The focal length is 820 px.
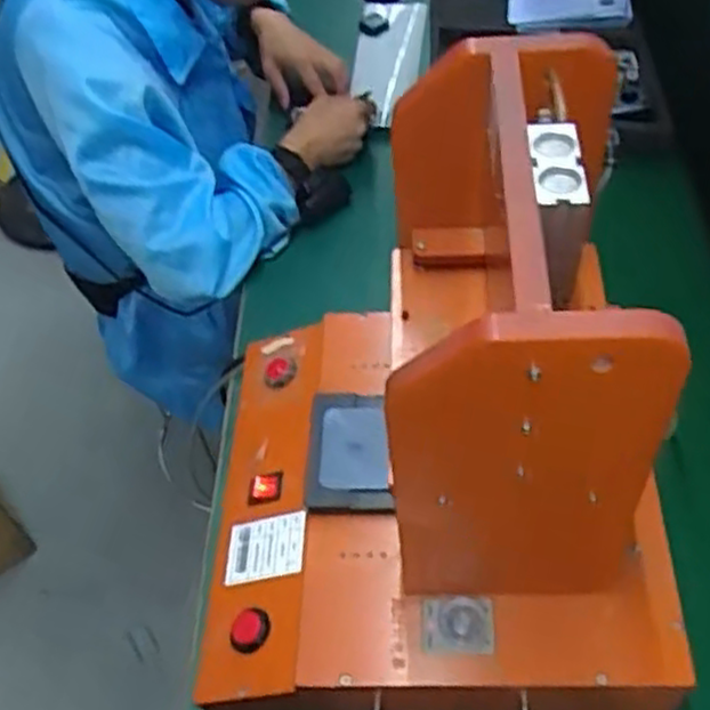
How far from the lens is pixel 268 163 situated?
0.92m

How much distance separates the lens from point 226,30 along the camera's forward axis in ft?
3.66

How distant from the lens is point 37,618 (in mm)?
1534

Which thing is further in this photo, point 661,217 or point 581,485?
point 661,217

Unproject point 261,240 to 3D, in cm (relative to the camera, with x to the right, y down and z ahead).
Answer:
(-10.3, -12.8, 92.6)

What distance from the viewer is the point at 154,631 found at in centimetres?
150.2

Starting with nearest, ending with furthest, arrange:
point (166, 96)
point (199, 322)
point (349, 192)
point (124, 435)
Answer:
point (166, 96)
point (349, 192)
point (199, 322)
point (124, 435)

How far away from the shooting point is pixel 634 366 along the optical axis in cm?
36.4

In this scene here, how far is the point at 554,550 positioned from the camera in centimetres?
49.9

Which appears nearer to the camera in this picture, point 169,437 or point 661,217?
point 661,217

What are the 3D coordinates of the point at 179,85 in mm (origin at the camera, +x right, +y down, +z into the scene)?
(-193, -298, 926)

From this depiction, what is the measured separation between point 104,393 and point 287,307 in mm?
1062

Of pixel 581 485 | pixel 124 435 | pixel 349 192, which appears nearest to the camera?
pixel 581 485

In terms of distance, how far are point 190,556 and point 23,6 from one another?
1023mm

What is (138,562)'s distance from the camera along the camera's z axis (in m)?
1.59

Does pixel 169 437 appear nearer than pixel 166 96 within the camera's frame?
No

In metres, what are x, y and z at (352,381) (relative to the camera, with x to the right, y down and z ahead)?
(-0.002, 0.023, 0.714)

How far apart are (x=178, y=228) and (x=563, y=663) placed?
0.57m

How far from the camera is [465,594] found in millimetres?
566

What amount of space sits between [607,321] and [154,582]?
137.2 cm

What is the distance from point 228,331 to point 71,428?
85.2 cm

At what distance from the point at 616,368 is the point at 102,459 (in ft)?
5.10

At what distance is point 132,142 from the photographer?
0.85m
